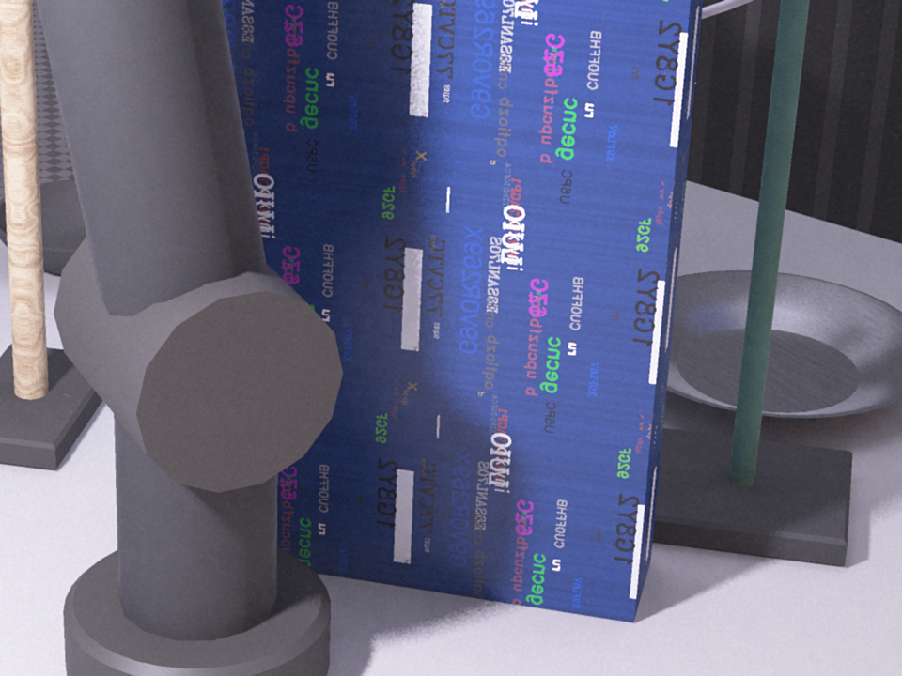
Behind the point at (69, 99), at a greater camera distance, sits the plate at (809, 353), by 42.2 cm.
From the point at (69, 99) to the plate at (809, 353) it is 54.4 cm.
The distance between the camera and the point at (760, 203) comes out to 104.4 cm.
